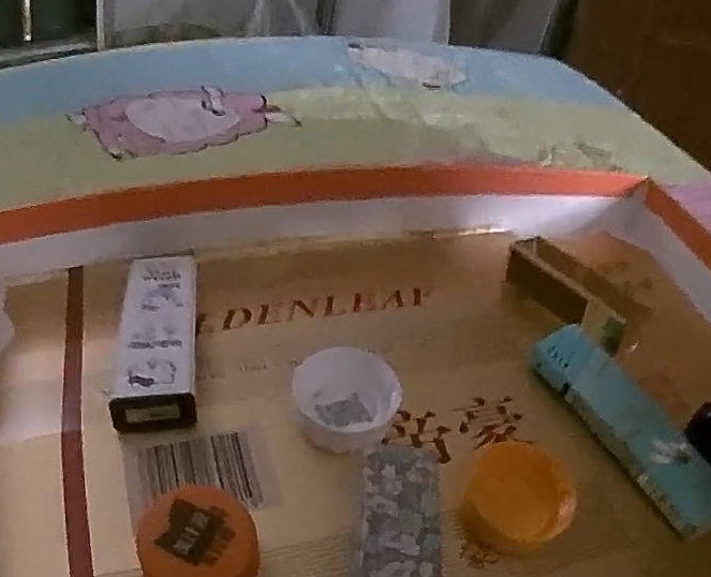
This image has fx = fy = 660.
Judging by depth only, is pixel (11, 107) nearer to the viewer than pixel (400, 251)? Yes or no?
No
How far off is pixel (596, 364) from whoever took this picture (millimeters)? Just the number.
207
How far is it from pixel (11, 107) over to pixel (568, 379) (millimeters)? Just the number.
394
